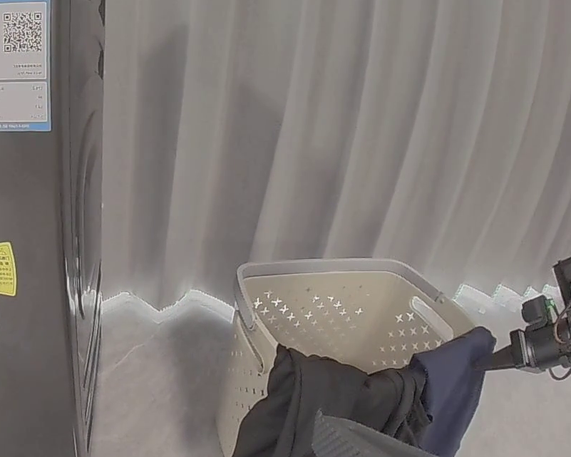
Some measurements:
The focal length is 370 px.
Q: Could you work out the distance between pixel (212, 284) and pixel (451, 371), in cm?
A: Roughly 69.8 centimetres.
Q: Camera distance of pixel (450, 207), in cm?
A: Around 115.0 centimetres.
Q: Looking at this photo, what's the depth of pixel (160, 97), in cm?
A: About 75.5 centimetres from the camera.
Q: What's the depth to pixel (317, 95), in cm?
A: About 92.6 centimetres from the camera.
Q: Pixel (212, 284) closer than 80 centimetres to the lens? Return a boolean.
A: False
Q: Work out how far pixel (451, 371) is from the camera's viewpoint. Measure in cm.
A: 53.6 centimetres from the camera.
